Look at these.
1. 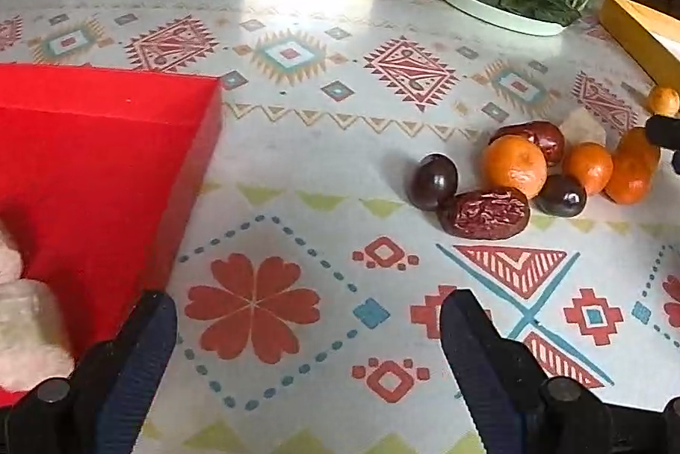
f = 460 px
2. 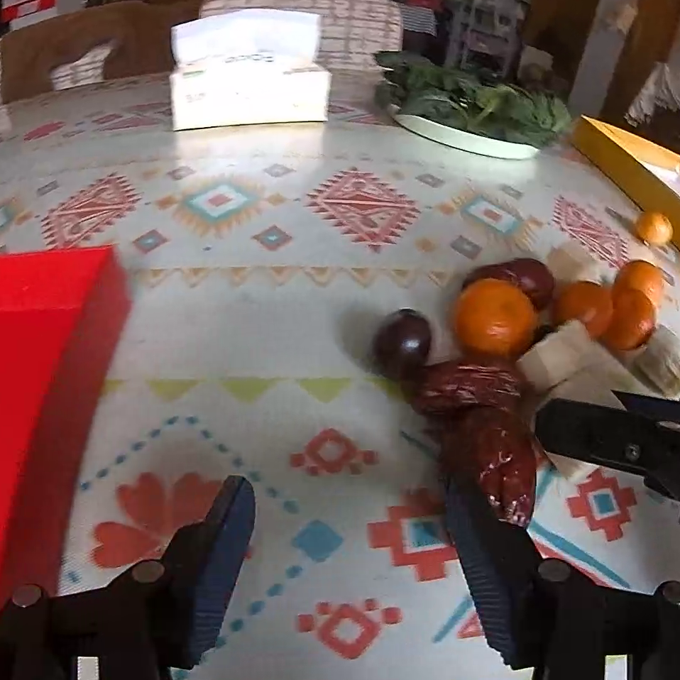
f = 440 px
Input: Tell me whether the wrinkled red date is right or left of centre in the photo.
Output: right
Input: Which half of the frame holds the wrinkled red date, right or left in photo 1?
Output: right
